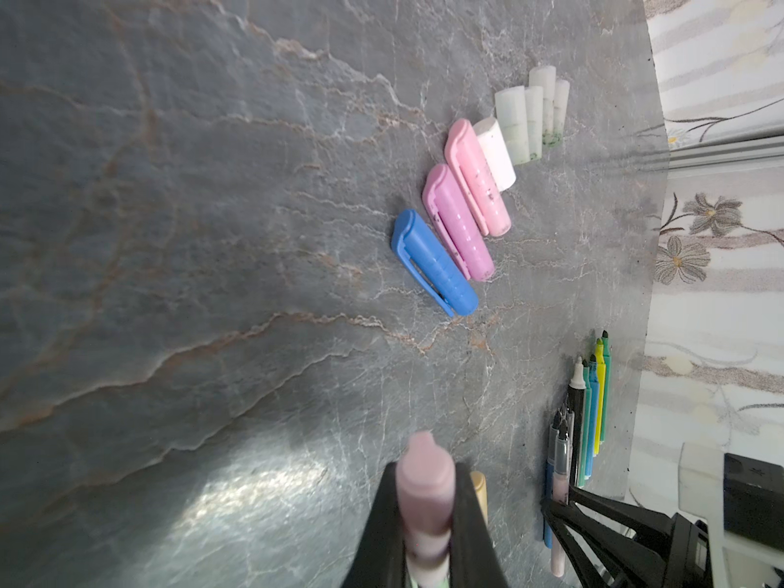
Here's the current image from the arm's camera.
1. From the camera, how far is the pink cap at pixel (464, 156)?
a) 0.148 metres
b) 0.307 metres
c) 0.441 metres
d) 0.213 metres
a)
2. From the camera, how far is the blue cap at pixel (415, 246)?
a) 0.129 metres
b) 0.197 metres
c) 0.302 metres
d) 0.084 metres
a)
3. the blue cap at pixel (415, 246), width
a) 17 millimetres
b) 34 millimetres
a)
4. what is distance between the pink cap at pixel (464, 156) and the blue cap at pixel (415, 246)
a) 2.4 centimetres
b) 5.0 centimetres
b)
